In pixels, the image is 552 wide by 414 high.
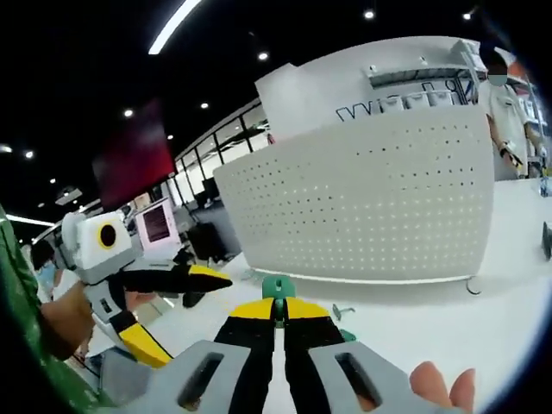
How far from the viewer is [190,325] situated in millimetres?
408

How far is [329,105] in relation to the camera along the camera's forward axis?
88.96 inches

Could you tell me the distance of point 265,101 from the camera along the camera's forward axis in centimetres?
253.7

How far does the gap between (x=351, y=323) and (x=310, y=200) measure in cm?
28.3

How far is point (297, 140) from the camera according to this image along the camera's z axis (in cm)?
35.3

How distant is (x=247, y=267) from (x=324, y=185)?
0.446 meters

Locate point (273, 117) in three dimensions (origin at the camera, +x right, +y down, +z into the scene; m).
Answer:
(-0.081, -1.510, 2.593)

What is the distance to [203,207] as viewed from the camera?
276.7 centimetres

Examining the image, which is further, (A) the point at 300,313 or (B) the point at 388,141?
(B) the point at 388,141

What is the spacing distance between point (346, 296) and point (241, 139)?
4.189m

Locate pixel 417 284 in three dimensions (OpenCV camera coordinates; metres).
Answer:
(0.325, 0.166, 0.314)

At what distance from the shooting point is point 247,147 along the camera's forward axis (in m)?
3.957

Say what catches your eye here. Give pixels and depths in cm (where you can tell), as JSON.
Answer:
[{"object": "hook assembly", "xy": [278, 288], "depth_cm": 12.7}, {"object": "grey wire hook", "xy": [342, 311]}, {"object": "plate", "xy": [371, 207], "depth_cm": 32.7}]

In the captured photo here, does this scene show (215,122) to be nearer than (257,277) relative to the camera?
No

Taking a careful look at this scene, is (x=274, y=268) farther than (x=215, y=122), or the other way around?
(x=215, y=122)

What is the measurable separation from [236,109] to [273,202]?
4.032 m

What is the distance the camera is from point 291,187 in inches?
16.16

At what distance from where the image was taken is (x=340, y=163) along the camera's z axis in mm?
327
